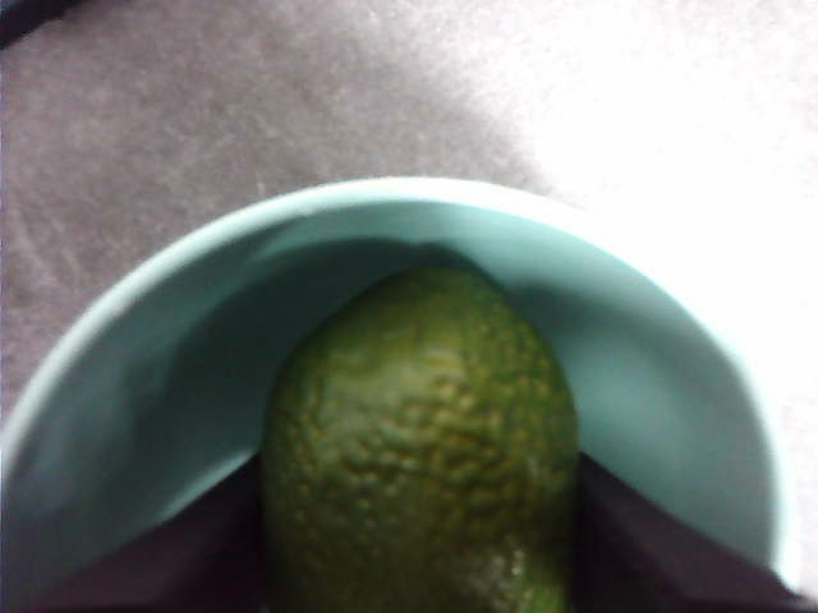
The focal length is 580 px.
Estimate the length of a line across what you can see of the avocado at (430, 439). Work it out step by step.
Physical size ≈ 4.9 cm
Edges: (263, 439), (577, 439)
Size in pixels = 577 - 263 = 314 px
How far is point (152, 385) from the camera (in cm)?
9.6
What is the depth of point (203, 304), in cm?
9.3
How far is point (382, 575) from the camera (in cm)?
7.6
